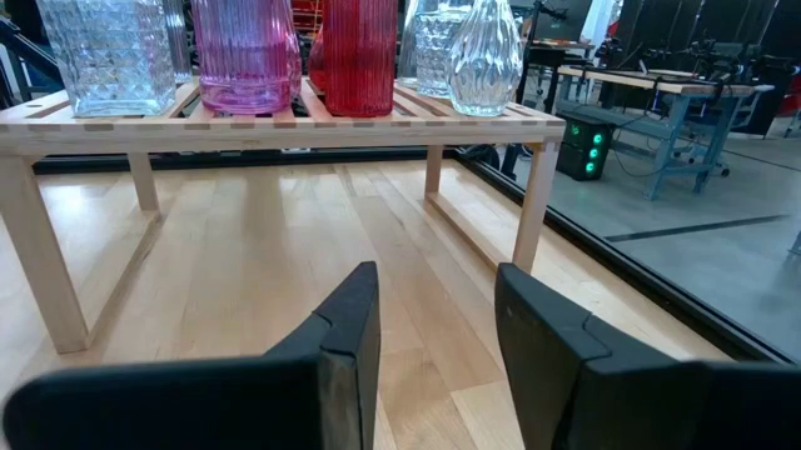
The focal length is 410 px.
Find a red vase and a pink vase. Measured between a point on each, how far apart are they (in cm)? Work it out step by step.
Red vase: pixel (359, 20), depth ~ 27.9 cm
Pink vase: pixel (243, 26), depth ~ 27.0 cm
Offset across the image ~ 7.8 cm
Depth offset = 27.9 - 27.0 = 0.9 cm
Distance = sqrt(offset across the image**2 + depth offset**2) = sqrt(7.8**2 + 0.9**2) = 7.9 cm
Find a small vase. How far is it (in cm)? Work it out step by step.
Position in the image: (484, 68)
Edge pixels: (451, 58), (521, 58)
Apparent span = 521 - 451 = 70 px
Actual span ~ 5.5 cm
Distance from the camera = focal length * actual span / apparent span = 410 * 5.5 / 70 = 32.2 cm
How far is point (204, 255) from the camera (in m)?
0.412
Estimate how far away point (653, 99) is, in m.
3.219
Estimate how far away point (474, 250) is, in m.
0.463
